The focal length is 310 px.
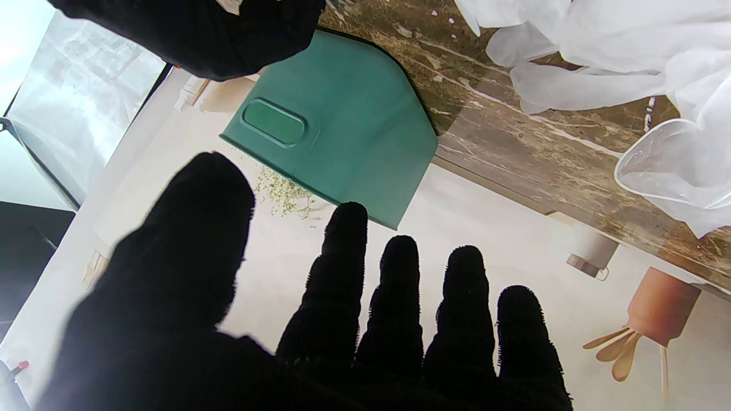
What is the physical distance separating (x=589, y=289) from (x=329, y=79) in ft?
1.692

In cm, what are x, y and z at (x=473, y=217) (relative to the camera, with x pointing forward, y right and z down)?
(59.6, 19.8, 1.4)

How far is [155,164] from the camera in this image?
90.9 centimetres

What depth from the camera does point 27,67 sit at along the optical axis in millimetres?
1985

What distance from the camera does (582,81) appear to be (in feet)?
0.581

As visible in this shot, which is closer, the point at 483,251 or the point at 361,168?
the point at 361,168

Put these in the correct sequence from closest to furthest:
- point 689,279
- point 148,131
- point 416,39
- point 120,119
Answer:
1. point 416,39
2. point 689,279
3. point 148,131
4. point 120,119

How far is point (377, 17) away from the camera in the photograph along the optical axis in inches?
9.63

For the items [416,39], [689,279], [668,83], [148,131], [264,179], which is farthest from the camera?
[148,131]

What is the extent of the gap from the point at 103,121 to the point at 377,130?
203.4cm

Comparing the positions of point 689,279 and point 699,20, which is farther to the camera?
point 689,279

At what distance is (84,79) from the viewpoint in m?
1.834

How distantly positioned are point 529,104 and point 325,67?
179 millimetres

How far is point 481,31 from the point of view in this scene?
19.5 cm

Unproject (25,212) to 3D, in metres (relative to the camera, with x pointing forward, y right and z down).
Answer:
(2.376, -2.678, 0.017)

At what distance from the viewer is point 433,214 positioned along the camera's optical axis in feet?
2.051

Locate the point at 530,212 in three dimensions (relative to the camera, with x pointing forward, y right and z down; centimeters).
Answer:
(56.3, 29.0, 0.3)

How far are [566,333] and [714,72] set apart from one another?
0.482 m

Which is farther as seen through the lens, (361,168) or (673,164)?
(361,168)

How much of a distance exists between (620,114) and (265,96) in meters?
0.285

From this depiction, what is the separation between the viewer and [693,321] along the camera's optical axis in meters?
0.447

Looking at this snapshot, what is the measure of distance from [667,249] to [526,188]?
0.568 ft

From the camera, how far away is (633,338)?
18.40 inches
